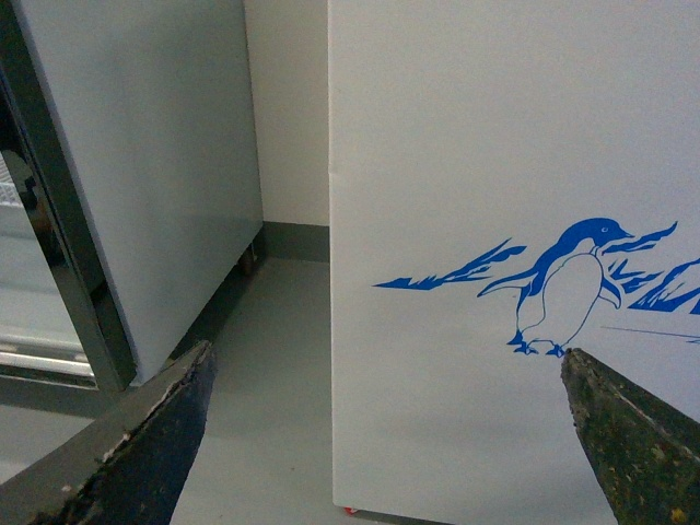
* **camera-to-point at (x=63, y=243) distance (mm):** 474
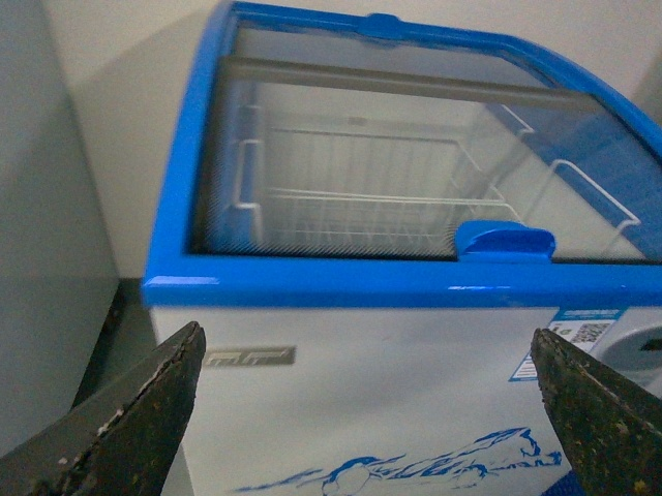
* **camera-to-point at (x=453, y=371) distance (mm):** 363
